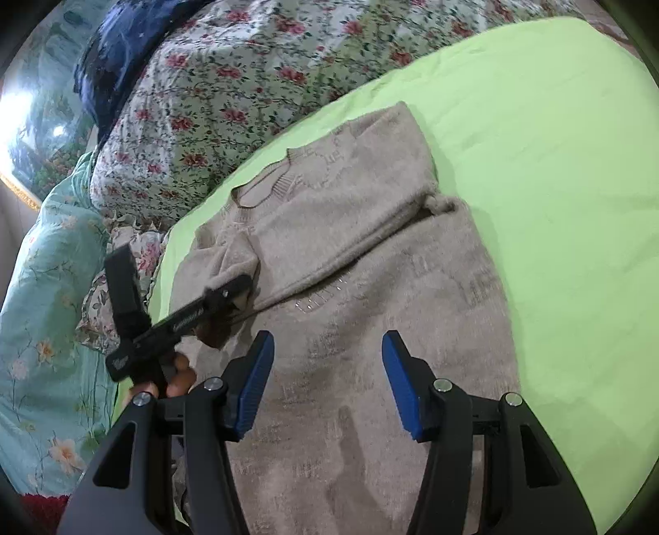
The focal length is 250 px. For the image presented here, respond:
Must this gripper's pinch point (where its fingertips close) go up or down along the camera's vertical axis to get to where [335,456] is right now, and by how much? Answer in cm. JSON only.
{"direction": "down", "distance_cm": 10.3}

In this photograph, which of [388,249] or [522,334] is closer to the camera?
[522,334]

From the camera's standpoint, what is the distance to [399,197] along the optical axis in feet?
0.719

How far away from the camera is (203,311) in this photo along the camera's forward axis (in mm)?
209

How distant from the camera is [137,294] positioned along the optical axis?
17.8cm

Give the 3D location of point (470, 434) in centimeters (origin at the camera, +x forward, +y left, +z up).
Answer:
(5.1, -4.0, -4.6)

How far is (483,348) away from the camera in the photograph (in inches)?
4.64

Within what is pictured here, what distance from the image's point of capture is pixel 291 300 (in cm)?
26.0

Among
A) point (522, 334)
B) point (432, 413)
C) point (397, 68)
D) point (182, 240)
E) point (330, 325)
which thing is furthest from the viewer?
point (182, 240)

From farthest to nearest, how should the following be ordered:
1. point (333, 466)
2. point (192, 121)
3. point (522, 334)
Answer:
point (192, 121) > point (333, 466) > point (522, 334)

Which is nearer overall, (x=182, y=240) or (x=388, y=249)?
(x=388, y=249)

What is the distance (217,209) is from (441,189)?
44.2 cm

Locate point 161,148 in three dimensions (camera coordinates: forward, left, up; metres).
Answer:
(0.433, 0.369, 0.269)

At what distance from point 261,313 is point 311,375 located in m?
0.104

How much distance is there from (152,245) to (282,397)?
646mm

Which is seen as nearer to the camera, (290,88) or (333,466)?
(333,466)

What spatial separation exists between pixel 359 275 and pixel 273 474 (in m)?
0.194

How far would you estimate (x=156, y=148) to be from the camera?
43.3 cm

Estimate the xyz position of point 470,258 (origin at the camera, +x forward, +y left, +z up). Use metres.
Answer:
(0.150, -0.096, 0.007)

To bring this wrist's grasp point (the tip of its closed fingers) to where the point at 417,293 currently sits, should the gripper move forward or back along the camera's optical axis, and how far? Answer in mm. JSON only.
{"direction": "forward", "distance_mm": 44}

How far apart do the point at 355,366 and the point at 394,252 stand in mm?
95

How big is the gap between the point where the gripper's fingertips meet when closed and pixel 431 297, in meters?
0.080

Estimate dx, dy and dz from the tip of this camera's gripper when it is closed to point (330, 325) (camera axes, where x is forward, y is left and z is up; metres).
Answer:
(0.080, -0.002, -0.011)

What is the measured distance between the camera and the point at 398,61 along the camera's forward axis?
0.335 meters

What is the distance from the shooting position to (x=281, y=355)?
0.753ft

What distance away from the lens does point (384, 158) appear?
0.254 metres

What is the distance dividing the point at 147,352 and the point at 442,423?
21.8cm
